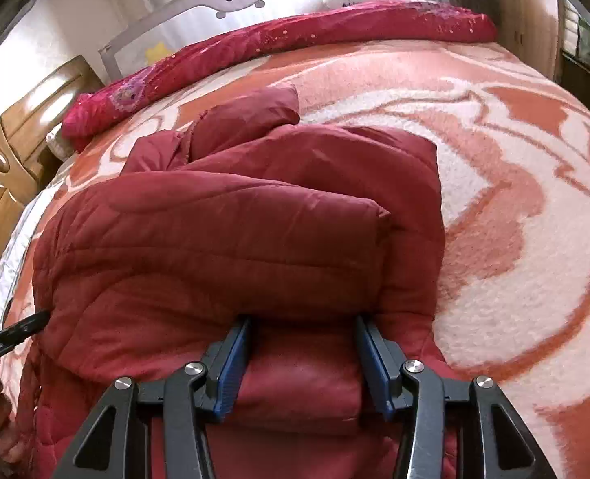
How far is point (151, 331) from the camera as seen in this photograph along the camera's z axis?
0.112m

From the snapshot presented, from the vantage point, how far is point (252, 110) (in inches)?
9.44

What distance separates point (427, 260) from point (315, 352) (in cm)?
7.0

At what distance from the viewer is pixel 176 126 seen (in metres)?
0.438

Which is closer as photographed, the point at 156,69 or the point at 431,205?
the point at 431,205

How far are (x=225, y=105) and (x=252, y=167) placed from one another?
6.58 inches

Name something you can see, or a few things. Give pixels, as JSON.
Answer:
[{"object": "rolled crimson quilt", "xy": [298, 37]}, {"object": "wooden headboard", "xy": [8, 167]}]

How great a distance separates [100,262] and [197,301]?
0.241ft

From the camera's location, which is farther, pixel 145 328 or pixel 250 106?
pixel 250 106

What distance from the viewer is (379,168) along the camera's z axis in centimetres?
12.0

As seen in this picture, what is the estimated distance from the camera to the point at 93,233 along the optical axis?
0.120m

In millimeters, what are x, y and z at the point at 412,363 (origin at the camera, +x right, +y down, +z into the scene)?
(41, 43, 73)

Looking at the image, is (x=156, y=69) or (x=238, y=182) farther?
(x=156, y=69)

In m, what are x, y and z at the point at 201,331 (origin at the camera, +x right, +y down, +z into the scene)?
(-0.048, 0.046, 0.115)

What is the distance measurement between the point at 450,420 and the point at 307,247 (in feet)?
0.297

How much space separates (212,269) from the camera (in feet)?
0.364

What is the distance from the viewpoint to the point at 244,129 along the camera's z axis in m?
0.233

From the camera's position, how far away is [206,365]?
77 millimetres
